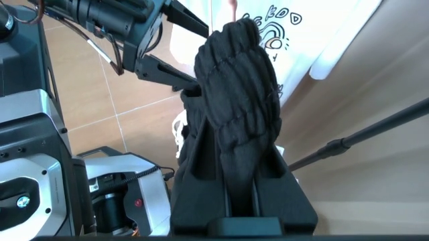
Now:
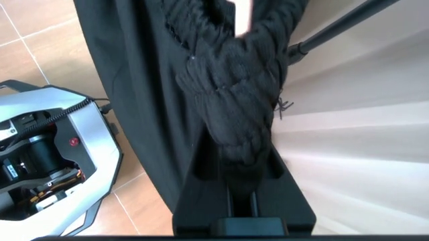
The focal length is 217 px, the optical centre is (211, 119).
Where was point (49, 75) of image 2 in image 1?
[128, 144]
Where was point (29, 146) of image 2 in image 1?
[104, 202]
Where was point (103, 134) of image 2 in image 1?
[162, 200]
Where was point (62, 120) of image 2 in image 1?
[132, 183]
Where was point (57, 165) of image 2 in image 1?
[120, 223]
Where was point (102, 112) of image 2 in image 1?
[165, 179]
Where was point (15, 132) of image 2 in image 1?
[97, 188]
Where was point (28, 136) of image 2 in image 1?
[105, 193]
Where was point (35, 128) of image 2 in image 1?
[112, 186]
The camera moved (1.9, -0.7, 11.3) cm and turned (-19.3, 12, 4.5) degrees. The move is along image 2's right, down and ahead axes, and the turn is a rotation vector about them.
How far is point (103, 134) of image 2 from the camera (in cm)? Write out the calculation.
Match in image 1: (162, 200)
Lens distortion: small
With the camera's turn undone = (162, 200) rotated by (19.3, -12, -4.5) degrees = (120, 131)
Shift in x = 120 − 103 = 17 px
Pixels from centre = 120 − 211 = -91 px
Depth = (focal length × move right − pixels from centre × move ahead) ÷ shift = (217 × 1.9 − (-91) × 11.3) ÷ 17 = (412.3 − (-1028.3)) ÷ 17 = 1440.6 ÷ 17 = 84.7 cm
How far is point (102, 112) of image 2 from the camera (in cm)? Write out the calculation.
Match in image 1: (165, 179)
Lens distortion: small
With the camera's turn undone = (165, 179) rotated by (19.3, -12, -4.5) degrees = (119, 111)
Shift in x = 119 − 102 = 17 px
Pixels from centre = 119 − 211 = -92 px
Depth = (focal length × move right − pixels from centre × move ahead) ÷ shift = (217 × 1.9 − (-92) × 11.3) ÷ 17 = (412.3 − (-1039.6)) ÷ 17 = 1451.9 ÷ 17 = 85.4 cm
